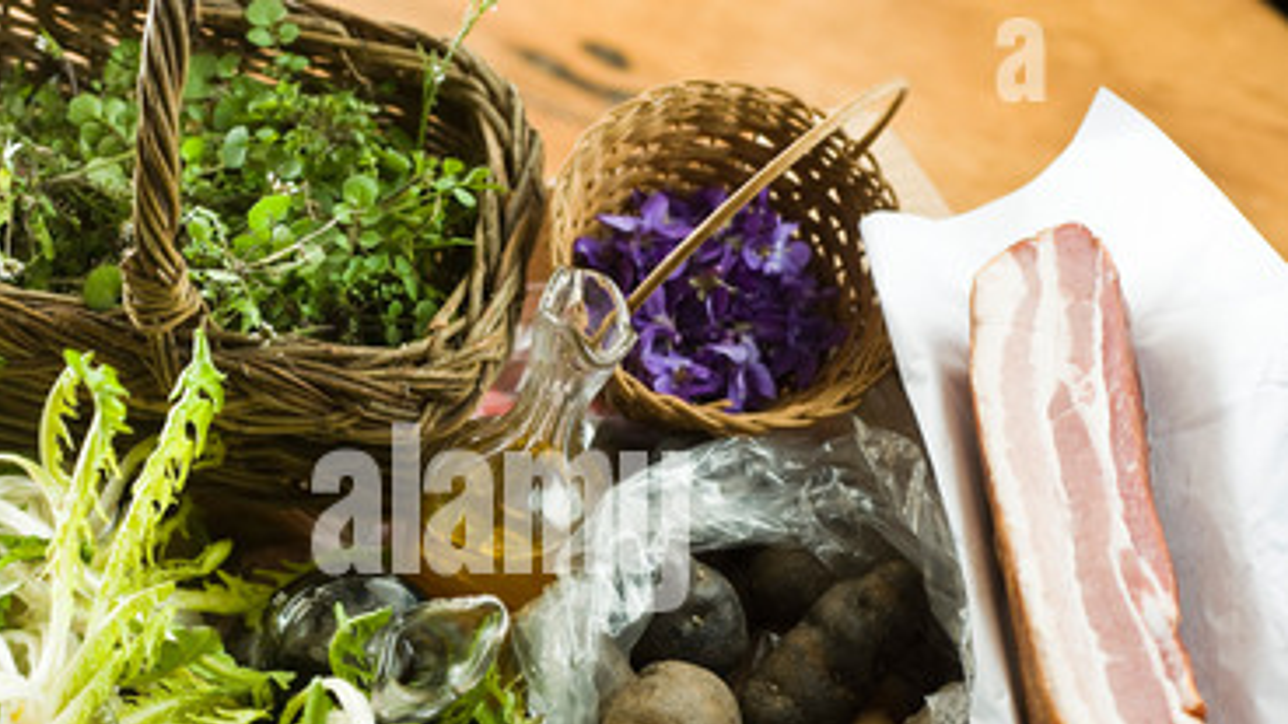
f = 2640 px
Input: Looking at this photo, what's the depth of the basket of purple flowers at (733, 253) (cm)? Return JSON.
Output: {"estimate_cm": 107.8}
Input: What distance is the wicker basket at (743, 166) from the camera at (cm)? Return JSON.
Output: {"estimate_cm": 109.7}
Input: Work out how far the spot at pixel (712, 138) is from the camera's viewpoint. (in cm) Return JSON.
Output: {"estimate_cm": 110.1}
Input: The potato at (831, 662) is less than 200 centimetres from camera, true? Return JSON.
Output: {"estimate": true}
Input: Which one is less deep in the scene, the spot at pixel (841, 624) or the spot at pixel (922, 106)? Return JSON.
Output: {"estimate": "spot at pixel (841, 624)"}
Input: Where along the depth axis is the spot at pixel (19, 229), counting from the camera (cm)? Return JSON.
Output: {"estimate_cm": 98.9}
